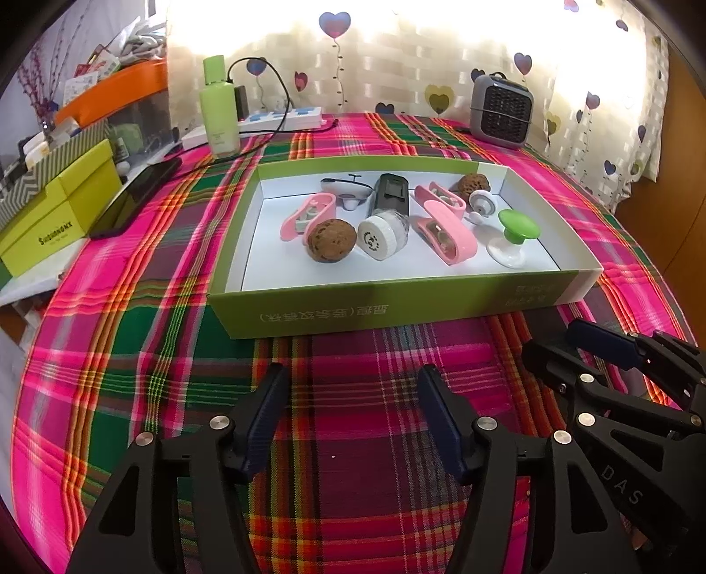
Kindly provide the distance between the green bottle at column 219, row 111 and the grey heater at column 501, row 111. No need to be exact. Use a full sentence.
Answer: The 3D distance between the green bottle at column 219, row 111 and the grey heater at column 501, row 111 comes to 44cm.
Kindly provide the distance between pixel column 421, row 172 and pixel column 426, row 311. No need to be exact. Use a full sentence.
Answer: The 3D distance between pixel column 421, row 172 and pixel column 426, row 311 comes to 15cm.
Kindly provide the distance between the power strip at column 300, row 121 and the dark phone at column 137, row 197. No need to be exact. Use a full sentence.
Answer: The 3D distance between the power strip at column 300, row 121 and the dark phone at column 137, row 197 comes to 27cm.
